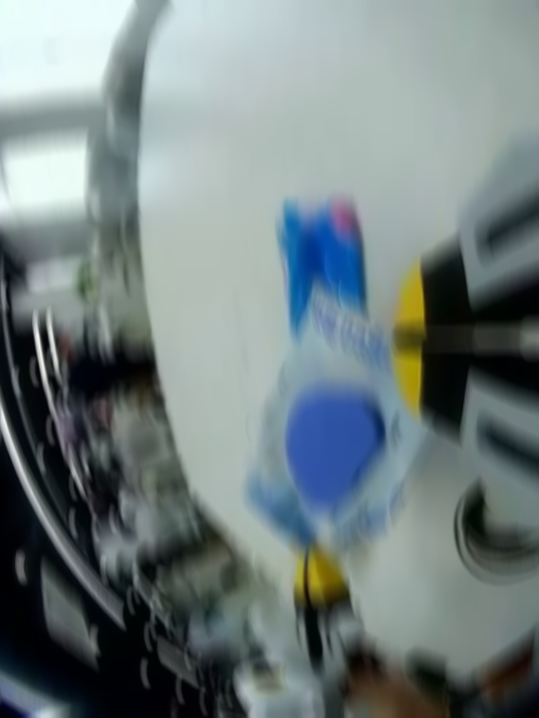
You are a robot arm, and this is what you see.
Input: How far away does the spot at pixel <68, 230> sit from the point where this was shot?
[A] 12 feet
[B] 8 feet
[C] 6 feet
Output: [A] 12 feet
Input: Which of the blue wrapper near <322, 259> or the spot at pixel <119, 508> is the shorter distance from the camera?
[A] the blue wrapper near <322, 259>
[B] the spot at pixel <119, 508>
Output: [A] the blue wrapper near <322, 259>
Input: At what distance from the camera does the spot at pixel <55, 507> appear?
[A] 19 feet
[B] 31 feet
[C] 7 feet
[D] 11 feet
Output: [D] 11 feet
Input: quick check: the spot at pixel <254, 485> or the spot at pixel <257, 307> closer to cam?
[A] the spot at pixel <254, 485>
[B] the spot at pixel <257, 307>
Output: [A] the spot at pixel <254, 485>
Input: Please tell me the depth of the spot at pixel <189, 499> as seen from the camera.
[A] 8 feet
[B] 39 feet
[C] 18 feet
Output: [A] 8 feet
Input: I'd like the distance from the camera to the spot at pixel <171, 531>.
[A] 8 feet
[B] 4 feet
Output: [A] 8 feet
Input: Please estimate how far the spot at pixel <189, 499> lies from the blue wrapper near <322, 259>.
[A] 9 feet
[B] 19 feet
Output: [A] 9 feet
